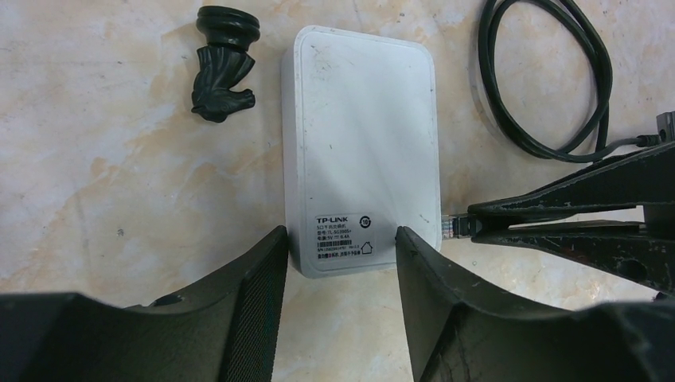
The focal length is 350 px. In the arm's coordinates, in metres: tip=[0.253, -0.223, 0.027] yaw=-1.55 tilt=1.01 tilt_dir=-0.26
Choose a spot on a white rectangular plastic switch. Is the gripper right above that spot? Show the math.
White rectangular plastic switch: at (357, 76)
Going straight down, the gripper lands at: (343, 235)
Gap right in the picture ≈ 0.002 m
Gap up in the picture ≈ 0.068 m
Picture right, in the arm's axes = (cos(yaw), sin(yaw)) = (cos(-1.55), sin(-1.55)) = (0.021, -1.000)
Picture up, in the arm's axes = (-sin(yaw), cos(yaw)) = (1.000, 0.021)
Move = gap right · picture right + gap up · picture up = 0.002 · (0.021, -1.000) + 0.068 · (1.000, 0.021) = (0.068, -0.001) m
Target = tip + move = (0.253, -0.223) + (0.068, -0.001) = (0.321, -0.224) m
Distance to move = √(0.068² + (-0.001)²) = 0.068 m
Lined up (within 0.02 m)? 0.068 ≥ 0.02, so no
